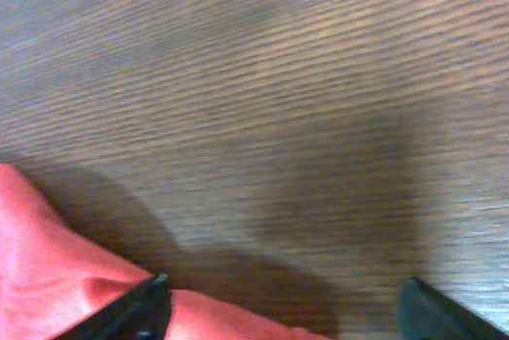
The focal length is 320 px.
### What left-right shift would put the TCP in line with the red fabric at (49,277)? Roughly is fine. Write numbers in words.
Left by nine centimetres

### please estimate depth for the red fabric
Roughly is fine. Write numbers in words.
Twelve centimetres

